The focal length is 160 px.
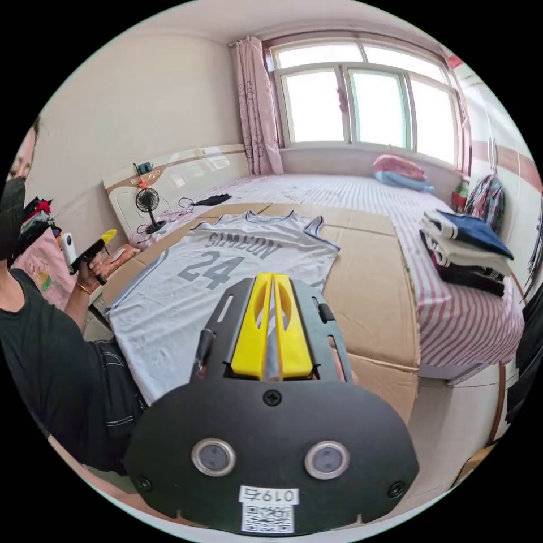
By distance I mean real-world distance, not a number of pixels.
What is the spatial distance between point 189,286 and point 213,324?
1.183ft

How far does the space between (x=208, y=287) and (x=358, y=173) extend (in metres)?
2.231

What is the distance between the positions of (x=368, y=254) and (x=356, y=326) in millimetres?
247

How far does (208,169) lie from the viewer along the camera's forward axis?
1.521 meters

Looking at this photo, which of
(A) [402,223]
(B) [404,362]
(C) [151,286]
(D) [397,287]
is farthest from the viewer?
(A) [402,223]

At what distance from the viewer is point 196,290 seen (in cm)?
36.7

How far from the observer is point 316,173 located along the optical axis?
6.163 feet

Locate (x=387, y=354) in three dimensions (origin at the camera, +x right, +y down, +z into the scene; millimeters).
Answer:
(180, 123, 195)

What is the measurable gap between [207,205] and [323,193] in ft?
3.020

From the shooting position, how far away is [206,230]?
61.8cm

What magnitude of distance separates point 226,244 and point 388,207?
912mm

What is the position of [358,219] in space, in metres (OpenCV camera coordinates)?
(0.364, -0.247, 0.598)

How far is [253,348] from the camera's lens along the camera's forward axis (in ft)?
0.220

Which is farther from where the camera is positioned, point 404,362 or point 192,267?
point 192,267

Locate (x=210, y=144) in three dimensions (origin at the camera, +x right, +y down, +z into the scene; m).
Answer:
(-0.790, -1.642, 1.478)

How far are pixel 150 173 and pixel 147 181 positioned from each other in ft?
0.293

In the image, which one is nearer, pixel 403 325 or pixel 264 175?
pixel 403 325

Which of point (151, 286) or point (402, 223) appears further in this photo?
point (402, 223)

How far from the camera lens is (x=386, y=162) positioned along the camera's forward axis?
114.4cm

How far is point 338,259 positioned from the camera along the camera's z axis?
0.396 metres

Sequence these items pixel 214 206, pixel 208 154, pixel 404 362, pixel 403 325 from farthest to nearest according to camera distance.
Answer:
pixel 208 154, pixel 214 206, pixel 403 325, pixel 404 362

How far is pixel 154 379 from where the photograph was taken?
0.685 ft

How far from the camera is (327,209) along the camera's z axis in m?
0.699
